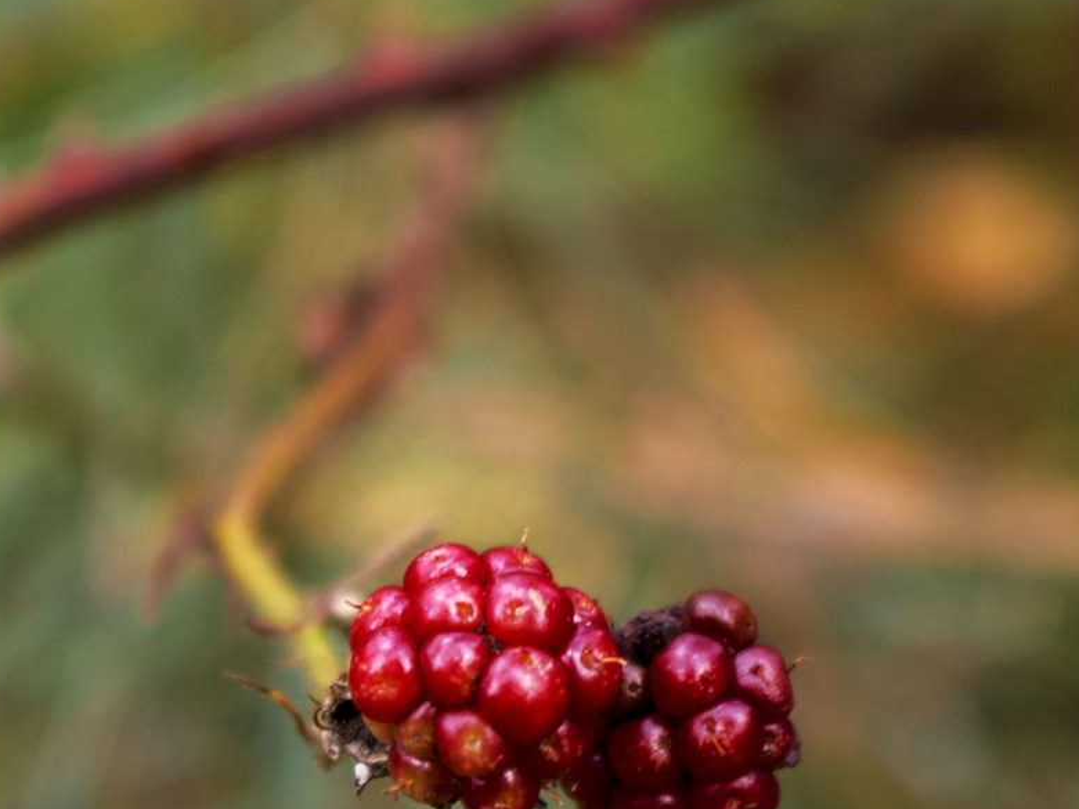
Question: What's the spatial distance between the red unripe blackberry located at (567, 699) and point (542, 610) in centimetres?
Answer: Approximately 0.5 centimetres

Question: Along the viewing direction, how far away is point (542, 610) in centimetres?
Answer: Approximately 11.6 centimetres

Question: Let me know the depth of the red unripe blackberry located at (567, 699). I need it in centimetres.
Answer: Approximately 11.7 centimetres

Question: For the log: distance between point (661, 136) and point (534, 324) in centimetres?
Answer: Approximately 3.8 centimetres

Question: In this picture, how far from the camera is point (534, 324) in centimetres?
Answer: Approximately 28.6 centimetres

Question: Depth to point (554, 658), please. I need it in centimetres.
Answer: Approximately 11.6 centimetres

